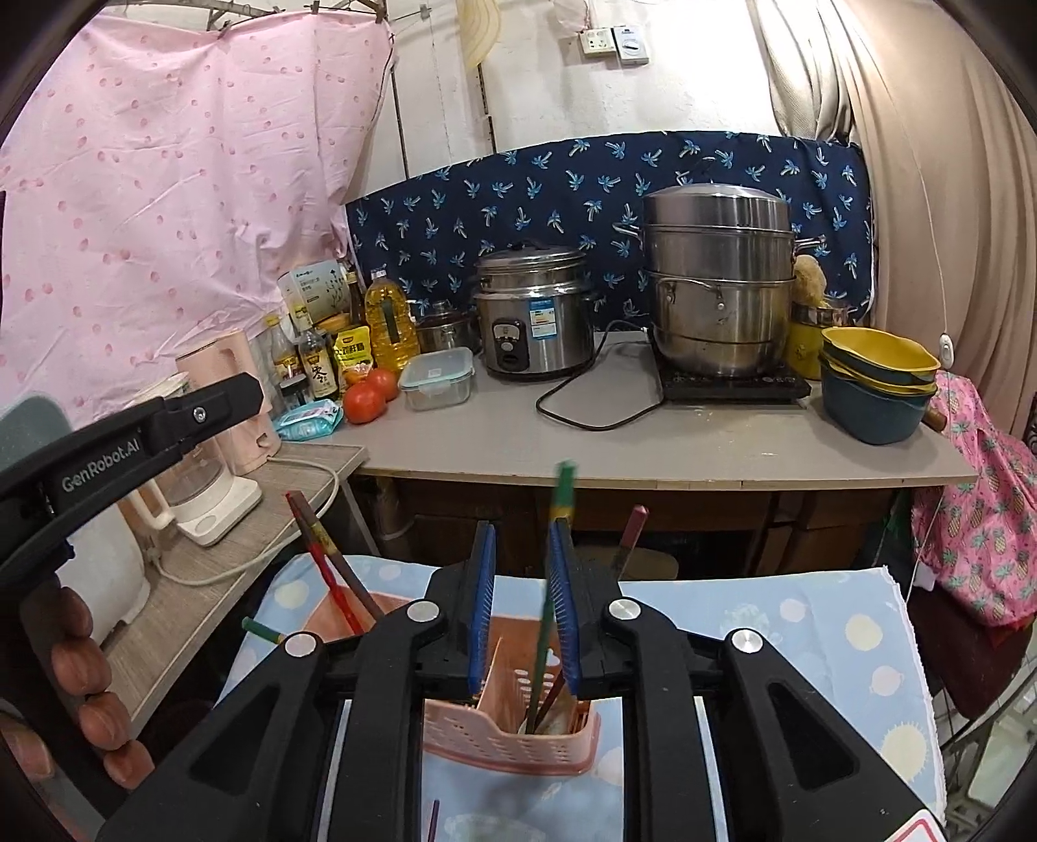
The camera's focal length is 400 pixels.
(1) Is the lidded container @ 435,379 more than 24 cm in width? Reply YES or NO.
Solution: NO
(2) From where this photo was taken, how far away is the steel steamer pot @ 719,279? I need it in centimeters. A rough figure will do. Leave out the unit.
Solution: 53
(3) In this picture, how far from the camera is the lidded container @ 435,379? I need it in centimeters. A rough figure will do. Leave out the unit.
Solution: 74
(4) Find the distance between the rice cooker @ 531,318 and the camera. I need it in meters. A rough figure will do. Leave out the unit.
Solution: 0.74
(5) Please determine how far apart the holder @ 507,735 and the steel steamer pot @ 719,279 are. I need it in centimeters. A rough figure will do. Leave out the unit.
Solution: 62
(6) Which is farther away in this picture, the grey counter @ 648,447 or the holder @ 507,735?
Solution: grey counter
